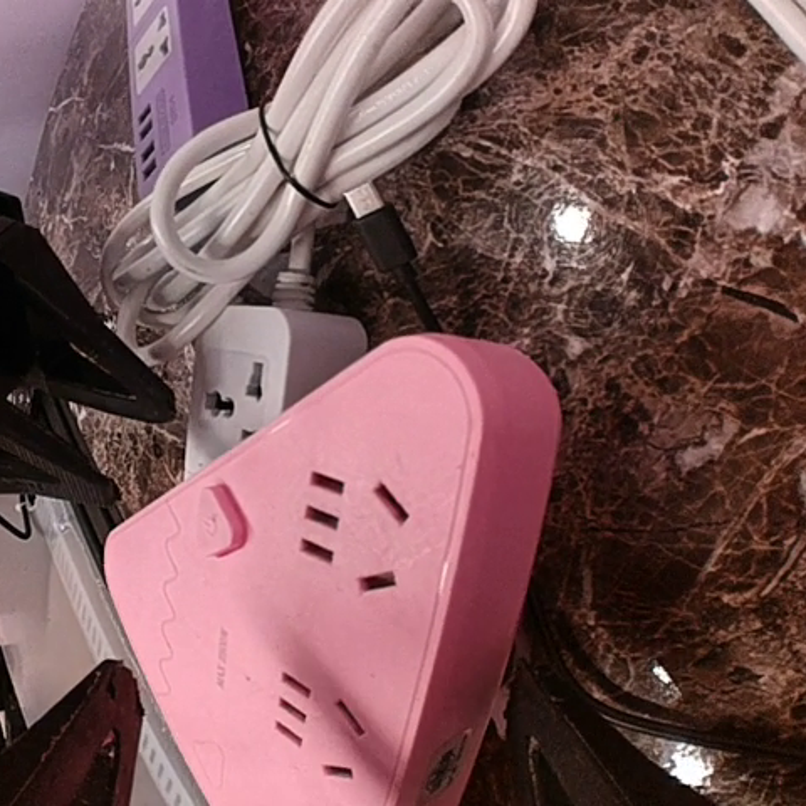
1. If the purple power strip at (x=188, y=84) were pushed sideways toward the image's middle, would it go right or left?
Right.
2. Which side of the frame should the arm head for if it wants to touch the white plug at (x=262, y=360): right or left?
Left.
